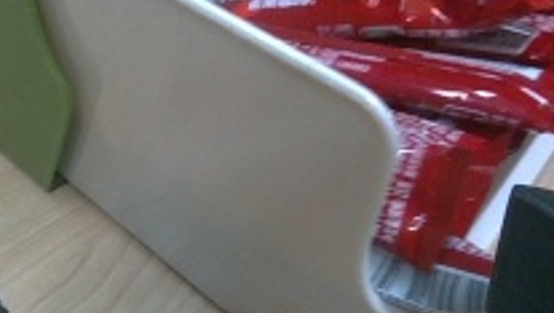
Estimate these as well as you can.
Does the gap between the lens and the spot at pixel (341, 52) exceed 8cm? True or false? True.
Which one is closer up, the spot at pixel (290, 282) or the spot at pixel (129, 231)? The spot at pixel (290, 282).
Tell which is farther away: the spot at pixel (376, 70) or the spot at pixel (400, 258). The spot at pixel (376, 70).
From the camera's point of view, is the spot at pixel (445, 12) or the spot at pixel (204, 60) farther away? The spot at pixel (445, 12).
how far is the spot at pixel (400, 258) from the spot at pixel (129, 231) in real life 11.0cm.
